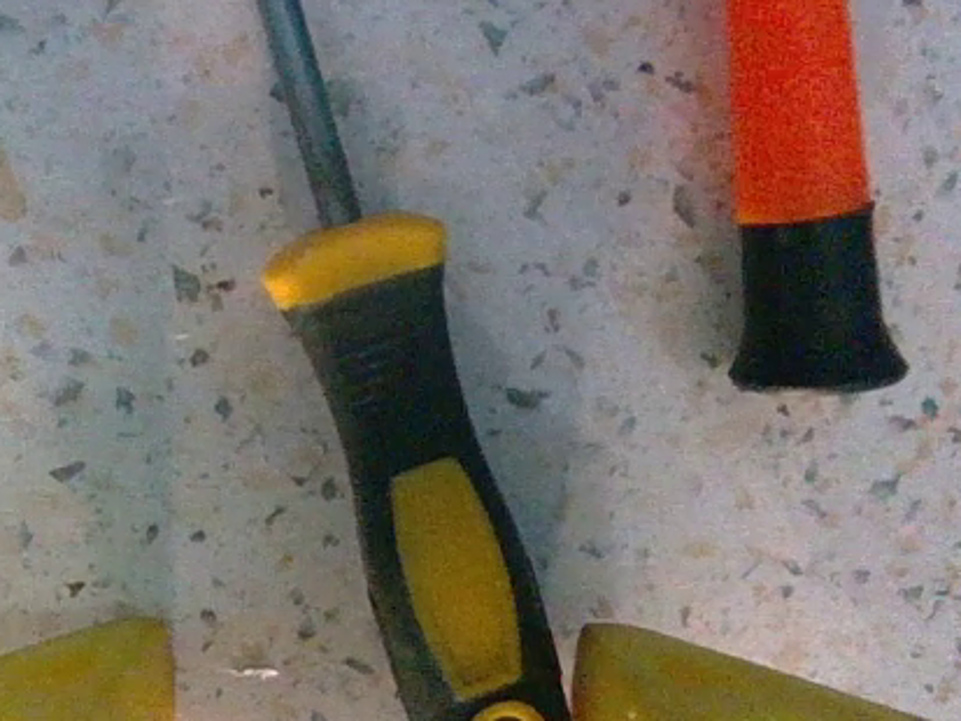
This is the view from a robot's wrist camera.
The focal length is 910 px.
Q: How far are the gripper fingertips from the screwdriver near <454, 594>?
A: About 0.7 inches.
